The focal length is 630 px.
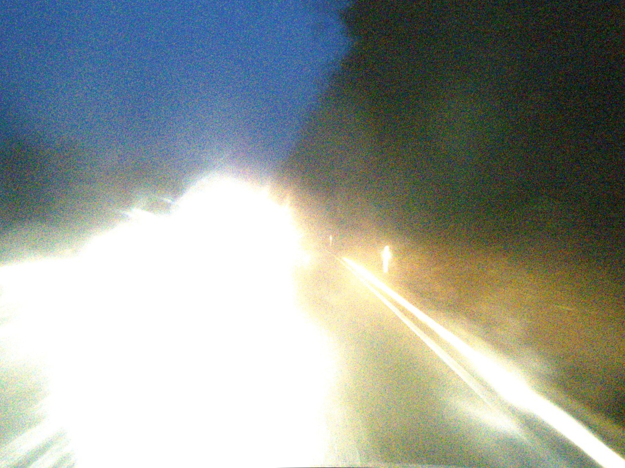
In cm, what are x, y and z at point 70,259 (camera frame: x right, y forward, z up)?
(-600, 1582, -60)

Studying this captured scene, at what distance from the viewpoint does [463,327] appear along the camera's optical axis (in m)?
9.32

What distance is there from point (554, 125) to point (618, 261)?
6472 millimetres

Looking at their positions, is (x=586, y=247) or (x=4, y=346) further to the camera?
(x=586, y=247)

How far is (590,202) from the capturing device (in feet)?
43.8

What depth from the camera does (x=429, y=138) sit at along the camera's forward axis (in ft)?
103

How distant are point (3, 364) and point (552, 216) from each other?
12661 mm

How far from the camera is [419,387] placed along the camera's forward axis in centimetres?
643

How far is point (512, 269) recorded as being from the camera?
13.8 metres

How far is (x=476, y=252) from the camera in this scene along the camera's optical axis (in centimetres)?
1963

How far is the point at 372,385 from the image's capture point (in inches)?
254

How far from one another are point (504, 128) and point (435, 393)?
45.9ft

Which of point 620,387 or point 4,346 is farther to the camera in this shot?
point 4,346

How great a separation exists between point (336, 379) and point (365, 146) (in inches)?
1581

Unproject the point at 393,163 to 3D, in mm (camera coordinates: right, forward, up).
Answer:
(4971, 38620, 4102)

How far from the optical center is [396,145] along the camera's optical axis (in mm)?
39167

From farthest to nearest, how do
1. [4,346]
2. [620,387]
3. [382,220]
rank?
[382,220]
[4,346]
[620,387]

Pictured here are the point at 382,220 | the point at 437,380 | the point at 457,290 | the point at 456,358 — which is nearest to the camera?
the point at 437,380

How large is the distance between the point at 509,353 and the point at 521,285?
4522 millimetres

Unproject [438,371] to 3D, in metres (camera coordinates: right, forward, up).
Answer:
(1.41, 7.03, -1.46)

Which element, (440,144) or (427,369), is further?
(440,144)

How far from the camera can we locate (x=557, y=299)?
9.76 meters

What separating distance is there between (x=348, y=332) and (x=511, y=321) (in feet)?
8.72
